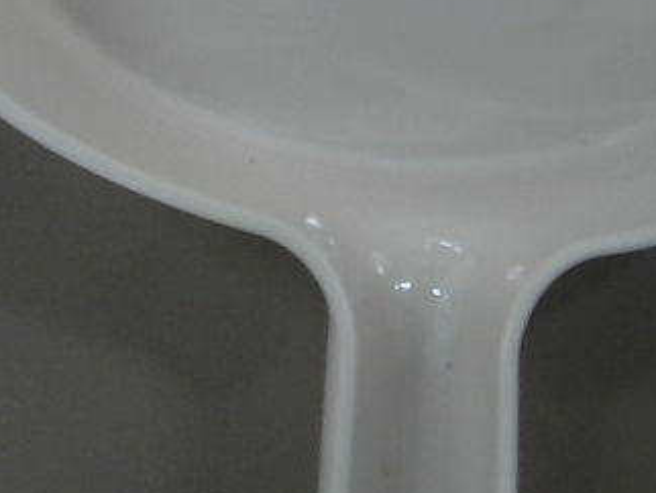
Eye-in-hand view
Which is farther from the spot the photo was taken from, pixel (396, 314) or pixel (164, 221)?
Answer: pixel (164, 221)
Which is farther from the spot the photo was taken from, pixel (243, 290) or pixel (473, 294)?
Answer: pixel (243, 290)
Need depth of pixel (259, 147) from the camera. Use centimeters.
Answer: 20.4
